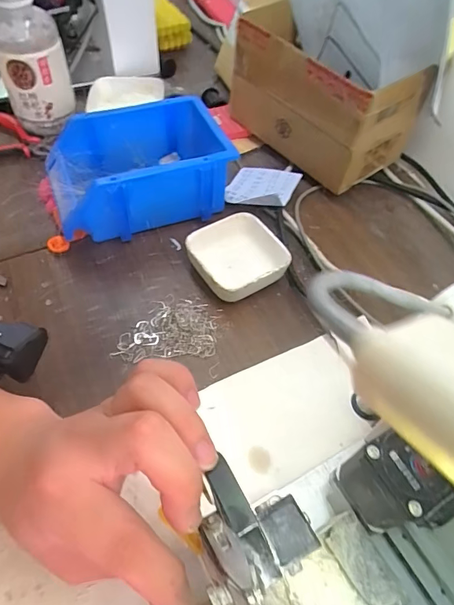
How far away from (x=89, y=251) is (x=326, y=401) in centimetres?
27.6

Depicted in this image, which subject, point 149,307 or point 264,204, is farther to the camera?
point 264,204

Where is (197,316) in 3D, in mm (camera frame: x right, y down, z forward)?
(-27, 13, 386)

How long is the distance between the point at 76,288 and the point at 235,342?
0.537ft

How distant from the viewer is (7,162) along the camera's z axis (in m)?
0.52

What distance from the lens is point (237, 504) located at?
183 mm

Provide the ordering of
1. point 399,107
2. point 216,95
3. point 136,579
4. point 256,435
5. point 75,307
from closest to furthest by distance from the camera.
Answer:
point 136,579 → point 256,435 → point 75,307 → point 399,107 → point 216,95

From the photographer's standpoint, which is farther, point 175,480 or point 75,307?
point 75,307

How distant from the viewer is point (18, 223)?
45.1 cm

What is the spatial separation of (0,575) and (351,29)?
581 millimetres

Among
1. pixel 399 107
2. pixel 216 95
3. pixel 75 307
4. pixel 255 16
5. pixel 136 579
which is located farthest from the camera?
pixel 216 95

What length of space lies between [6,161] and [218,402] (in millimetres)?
404

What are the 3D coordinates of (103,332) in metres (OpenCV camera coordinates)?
(-0.112, 0.028, 0.382)

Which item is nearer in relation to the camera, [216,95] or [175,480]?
[175,480]

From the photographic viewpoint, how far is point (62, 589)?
0.27 m

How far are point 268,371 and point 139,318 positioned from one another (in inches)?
5.04

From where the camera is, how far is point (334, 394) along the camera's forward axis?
354 mm

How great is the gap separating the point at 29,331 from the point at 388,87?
390 millimetres

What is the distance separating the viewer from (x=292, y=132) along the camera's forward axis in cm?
49.2

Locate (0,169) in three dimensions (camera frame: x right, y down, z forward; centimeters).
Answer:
(-27.2, -16.0, 50.7)

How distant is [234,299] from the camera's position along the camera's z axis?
0.40 m

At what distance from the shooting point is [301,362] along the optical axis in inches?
14.64

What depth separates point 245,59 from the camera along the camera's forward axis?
1.615ft
